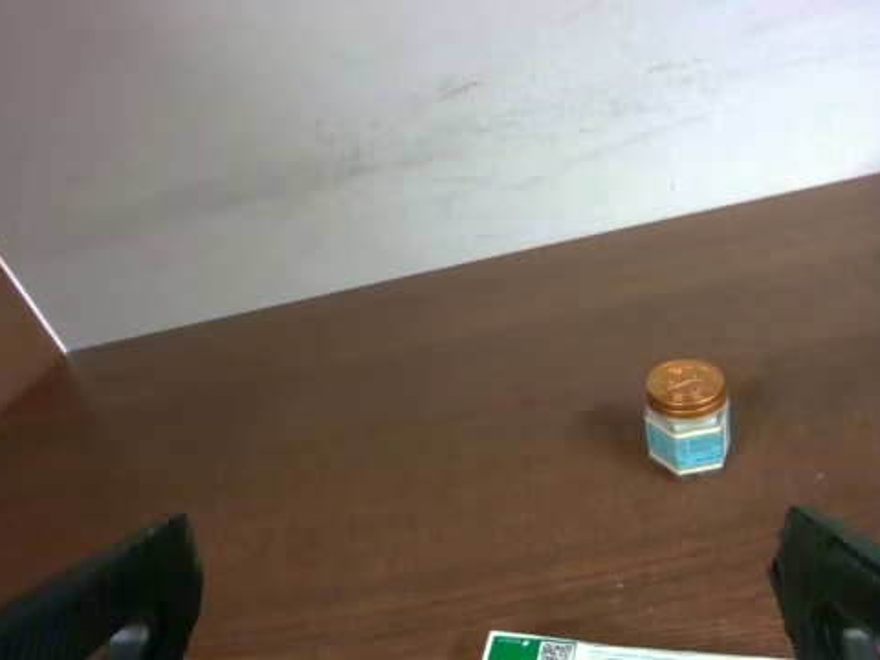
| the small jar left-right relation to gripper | right |
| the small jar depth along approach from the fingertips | 18 cm |
